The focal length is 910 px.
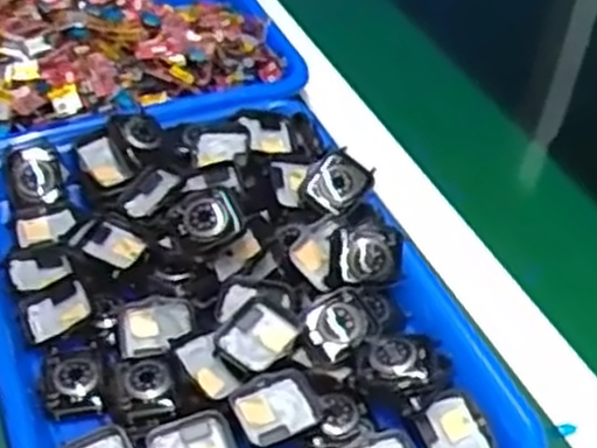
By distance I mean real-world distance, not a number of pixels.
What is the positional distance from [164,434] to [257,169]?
200mm

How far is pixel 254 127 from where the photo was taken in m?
0.61

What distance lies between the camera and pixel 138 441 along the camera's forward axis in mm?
457

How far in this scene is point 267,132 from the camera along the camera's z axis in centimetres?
62.1

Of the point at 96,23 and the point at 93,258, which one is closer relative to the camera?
the point at 93,258

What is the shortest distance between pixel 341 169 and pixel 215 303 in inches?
4.68

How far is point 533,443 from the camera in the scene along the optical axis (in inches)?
17.65

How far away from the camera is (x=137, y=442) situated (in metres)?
0.46

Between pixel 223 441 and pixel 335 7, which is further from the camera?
pixel 335 7

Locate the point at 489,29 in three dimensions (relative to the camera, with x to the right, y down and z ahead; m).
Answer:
(0.227, -0.232, 1.108)

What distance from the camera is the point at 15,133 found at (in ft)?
1.99

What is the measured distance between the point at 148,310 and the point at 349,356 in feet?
0.38

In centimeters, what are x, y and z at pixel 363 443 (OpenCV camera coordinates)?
(3.3, 11.2, 46.3)

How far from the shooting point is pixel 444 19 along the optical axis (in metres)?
1.08

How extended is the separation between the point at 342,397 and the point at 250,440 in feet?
0.19

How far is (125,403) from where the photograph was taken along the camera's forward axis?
0.47m

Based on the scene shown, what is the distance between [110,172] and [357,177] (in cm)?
16.0

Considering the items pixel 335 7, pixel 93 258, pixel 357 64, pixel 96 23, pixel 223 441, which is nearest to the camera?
pixel 223 441

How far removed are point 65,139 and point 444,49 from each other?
0.64 m

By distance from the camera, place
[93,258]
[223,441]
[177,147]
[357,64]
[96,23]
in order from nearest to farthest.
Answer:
[223,441] → [93,258] → [177,147] → [96,23] → [357,64]

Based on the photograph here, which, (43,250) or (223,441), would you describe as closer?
(223,441)

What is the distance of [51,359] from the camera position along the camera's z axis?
49.4 cm

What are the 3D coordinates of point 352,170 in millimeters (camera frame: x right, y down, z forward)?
(34, -33, 574)
